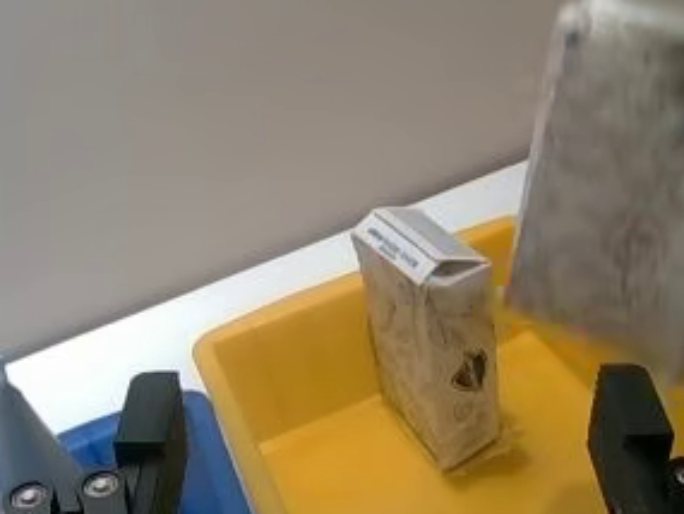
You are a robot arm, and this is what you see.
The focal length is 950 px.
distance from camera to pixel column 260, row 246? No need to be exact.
62cm.
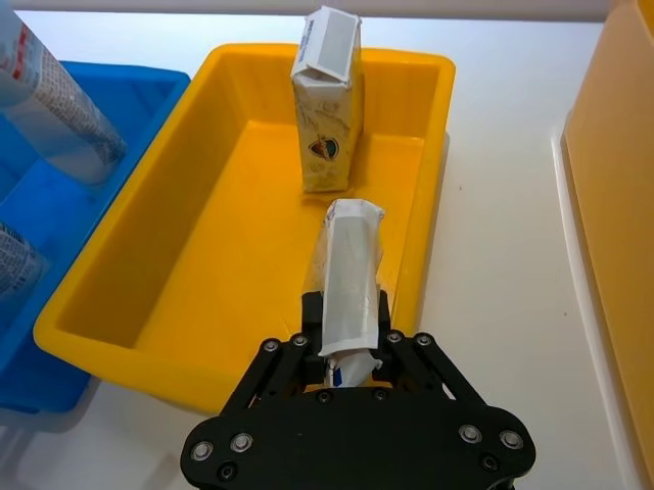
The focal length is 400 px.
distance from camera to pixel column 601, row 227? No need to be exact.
24cm.
